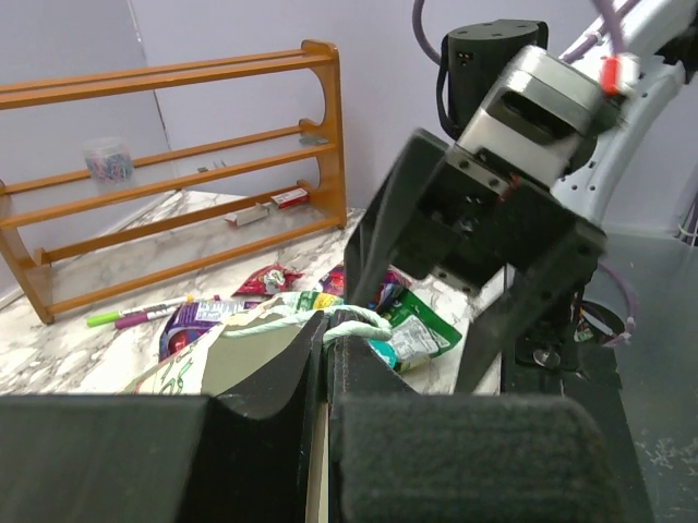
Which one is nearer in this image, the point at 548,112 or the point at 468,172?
the point at 548,112

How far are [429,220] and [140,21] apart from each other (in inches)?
33.73

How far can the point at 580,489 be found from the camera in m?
0.029

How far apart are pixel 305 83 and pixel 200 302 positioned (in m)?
0.469

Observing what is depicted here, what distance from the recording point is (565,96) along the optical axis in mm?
193

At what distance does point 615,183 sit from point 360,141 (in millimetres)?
484

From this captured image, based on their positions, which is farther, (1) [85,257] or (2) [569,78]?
(1) [85,257]

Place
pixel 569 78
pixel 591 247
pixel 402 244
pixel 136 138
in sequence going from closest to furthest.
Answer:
pixel 569 78 → pixel 591 247 → pixel 402 244 → pixel 136 138

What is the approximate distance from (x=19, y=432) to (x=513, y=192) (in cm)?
24.0

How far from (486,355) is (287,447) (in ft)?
0.695

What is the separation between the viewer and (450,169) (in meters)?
0.248

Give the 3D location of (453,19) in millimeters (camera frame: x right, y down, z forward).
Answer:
(159, -394, 673)

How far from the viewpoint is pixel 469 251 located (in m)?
0.279

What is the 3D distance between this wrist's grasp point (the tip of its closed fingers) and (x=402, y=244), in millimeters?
142

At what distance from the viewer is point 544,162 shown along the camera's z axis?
0.761ft

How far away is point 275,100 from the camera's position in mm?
839

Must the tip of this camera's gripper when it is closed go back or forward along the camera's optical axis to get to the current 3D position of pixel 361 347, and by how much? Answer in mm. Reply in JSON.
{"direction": "back", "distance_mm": 43}

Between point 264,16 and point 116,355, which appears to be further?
point 264,16

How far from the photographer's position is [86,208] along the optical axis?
547 millimetres

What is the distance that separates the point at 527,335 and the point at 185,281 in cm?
50.1

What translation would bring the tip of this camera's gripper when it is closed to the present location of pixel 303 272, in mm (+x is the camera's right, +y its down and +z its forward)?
(-71, -10, 528)

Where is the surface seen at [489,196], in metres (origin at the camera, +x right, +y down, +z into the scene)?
(0.080, -0.041, 0.250)

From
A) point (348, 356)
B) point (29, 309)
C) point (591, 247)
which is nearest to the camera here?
point (348, 356)

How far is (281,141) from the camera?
30.36 inches

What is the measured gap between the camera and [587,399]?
1.503 feet

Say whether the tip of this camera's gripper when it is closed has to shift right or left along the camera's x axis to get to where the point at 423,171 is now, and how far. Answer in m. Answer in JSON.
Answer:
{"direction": "right", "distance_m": 0.045}

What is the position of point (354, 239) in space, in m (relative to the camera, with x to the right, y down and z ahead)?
(0.001, -0.019, 0.286)
